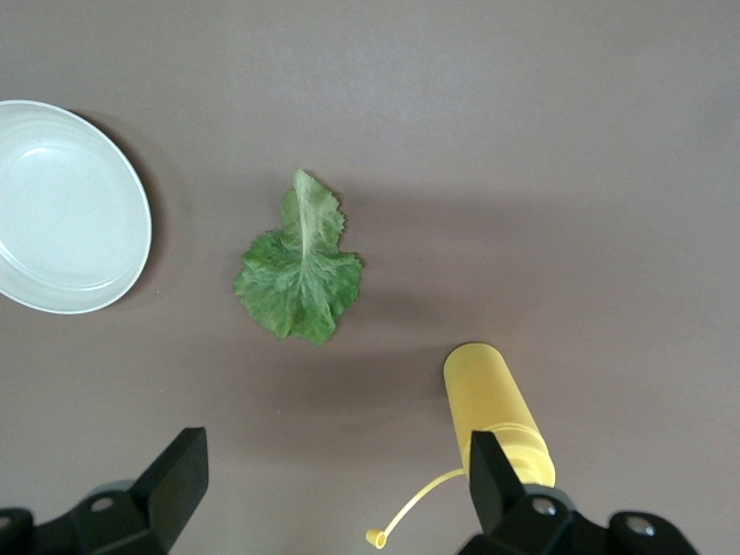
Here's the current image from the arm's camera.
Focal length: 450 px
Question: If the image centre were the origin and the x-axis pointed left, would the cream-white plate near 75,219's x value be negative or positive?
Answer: positive

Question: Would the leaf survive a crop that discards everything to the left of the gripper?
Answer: no

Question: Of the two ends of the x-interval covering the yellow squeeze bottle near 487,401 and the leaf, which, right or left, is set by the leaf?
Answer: left

